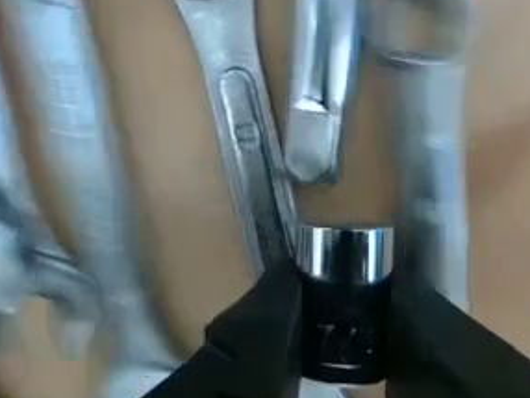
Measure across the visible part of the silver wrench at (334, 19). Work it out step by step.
Physical size ≈ 1.0 cm
Opposite edges: (297, 18), (358, 21)
Size in pixels = √((358 - 297)² + (21 - 18)²) = 61 px
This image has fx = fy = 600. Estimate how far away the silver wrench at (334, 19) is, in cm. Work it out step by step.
Depth = focal length × physical size / size in pixels = 600 × 1.0 / 61 = 9.8 cm
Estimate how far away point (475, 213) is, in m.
0.111
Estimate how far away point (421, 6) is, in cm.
10.5
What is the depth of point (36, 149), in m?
0.111
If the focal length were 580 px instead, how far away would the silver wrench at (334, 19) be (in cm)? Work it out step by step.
Depth = focal length × physical size / size in pixels = 580 × 1.0 / 61 = 9.5 cm
